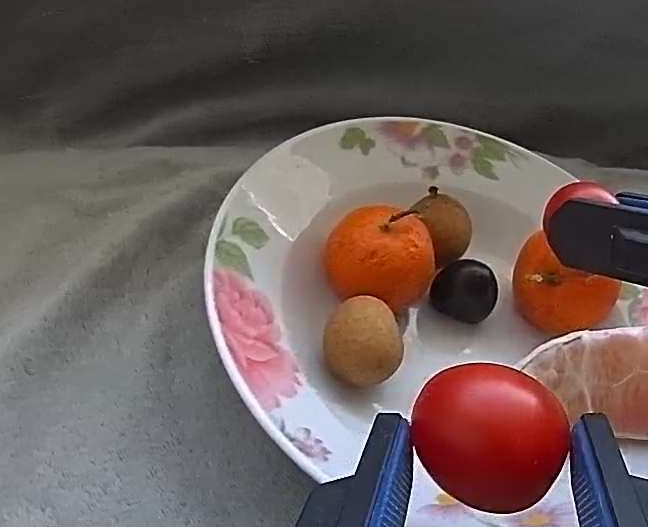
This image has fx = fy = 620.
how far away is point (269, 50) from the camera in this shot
Close to 10.5 inches.
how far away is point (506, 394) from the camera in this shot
Close to 4.3 inches.
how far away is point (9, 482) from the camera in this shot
Close to 6.0 inches.
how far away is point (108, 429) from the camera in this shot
Close to 6.7 inches.
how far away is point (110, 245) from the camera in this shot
Close to 8.2 inches.
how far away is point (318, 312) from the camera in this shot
Close to 8.0 inches.
